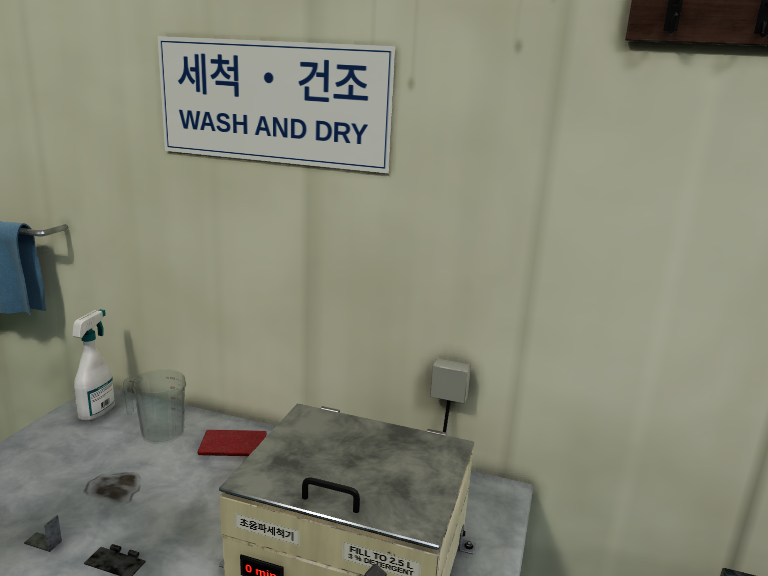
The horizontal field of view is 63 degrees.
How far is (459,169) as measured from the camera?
1272mm

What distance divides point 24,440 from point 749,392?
1.61m

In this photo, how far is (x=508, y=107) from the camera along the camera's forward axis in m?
1.21

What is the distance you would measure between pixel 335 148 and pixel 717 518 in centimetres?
113.2

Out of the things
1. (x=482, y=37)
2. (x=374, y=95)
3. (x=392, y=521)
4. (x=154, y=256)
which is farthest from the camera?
(x=154, y=256)

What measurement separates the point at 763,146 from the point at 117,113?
4.476 ft

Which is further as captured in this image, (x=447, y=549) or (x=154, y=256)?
(x=154, y=256)

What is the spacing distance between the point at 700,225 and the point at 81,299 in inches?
59.61

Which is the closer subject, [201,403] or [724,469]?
[724,469]

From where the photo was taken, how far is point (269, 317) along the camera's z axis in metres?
1.52

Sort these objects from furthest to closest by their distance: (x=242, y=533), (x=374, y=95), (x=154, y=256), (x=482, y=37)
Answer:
(x=154, y=256) → (x=374, y=95) → (x=482, y=37) → (x=242, y=533)

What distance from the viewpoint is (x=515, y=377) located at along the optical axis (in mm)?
1372

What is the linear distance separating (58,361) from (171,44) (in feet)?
3.19

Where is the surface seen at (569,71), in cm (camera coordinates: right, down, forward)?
(34.3, -40.0, 115.5)

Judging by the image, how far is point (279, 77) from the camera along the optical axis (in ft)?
4.34

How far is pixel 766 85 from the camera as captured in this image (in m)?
1.07

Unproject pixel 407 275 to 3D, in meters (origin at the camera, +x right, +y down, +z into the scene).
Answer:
(0.052, -0.028, 1.378)

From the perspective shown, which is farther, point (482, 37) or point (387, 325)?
point (387, 325)

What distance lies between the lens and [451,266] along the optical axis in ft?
4.40

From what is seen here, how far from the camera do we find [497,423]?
142.0 cm

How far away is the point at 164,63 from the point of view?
4.581 ft

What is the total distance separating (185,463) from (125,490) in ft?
0.47

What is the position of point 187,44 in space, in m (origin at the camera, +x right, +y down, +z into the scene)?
(-0.430, -0.533, 1.365)
